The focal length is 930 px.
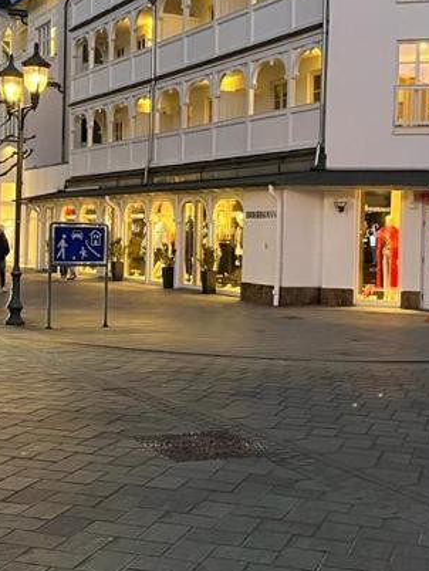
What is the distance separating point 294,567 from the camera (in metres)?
5.15

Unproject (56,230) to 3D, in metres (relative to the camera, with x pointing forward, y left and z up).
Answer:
(17.85, 3.05, 1.06)

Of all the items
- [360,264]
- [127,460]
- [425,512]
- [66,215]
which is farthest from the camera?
[66,215]

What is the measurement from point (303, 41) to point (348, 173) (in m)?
4.33

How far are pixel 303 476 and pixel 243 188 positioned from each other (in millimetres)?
19540

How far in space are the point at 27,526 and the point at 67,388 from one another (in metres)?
5.40

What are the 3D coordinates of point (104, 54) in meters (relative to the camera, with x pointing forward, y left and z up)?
(40.29, 4.82, 10.11)

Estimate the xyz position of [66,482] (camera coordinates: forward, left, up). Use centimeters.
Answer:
(674, 107, -141)

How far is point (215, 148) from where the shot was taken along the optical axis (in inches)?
1182

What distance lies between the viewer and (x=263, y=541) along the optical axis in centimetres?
557

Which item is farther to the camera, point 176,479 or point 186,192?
point 186,192

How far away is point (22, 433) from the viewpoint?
8371 mm

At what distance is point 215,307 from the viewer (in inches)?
956

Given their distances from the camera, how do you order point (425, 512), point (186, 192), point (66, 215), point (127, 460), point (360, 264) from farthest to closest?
point (66, 215) > point (186, 192) > point (360, 264) > point (127, 460) > point (425, 512)

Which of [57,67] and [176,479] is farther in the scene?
[57,67]

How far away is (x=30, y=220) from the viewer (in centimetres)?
4704

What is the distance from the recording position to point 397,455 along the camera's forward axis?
8031 millimetres

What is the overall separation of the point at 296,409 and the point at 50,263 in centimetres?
870

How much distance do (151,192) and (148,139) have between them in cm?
317

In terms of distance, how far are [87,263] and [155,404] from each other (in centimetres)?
823

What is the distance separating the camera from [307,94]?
2719cm

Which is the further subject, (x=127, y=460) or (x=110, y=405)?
(x=110, y=405)

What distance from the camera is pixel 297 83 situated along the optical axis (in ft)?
89.5
